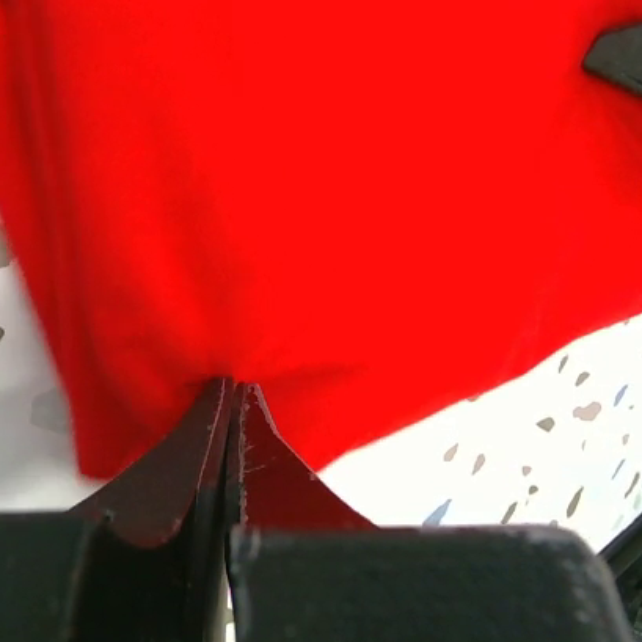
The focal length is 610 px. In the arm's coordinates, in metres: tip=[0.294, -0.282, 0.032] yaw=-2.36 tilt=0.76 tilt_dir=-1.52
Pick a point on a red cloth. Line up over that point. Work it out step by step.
Red cloth: pixel (266, 137)
Spot straight below the gripper: (201, 367)
Error right in the picture ~ 0.017 m
Error up in the picture ~ 0.058 m
Picture right, in the arm's axes = (cos(yaw), sin(yaw)) = (cos(-2.36), sin(-2.36)) = (-0.710, -0.704)
Picture up, in the arm's axes = (-sin(yaw), cos(yaw)) = (0.704, -0.710)
Move = error right * picture right + error up * picture up = 0.017 * (-0.710, -0.704) + 0.058 * (0.704, -0.710) = (0.029, -0.053) m
New position = tip + move = (0.294, -0.282) + (0.029, -0.053) = (0.323, -0.335) m
Distance to move = sqrt(0.029**2 + (-0.053)**2) = 0.060 m
Lined up before the move (within 0.02 m)? 0.060 >= 0.02, so no
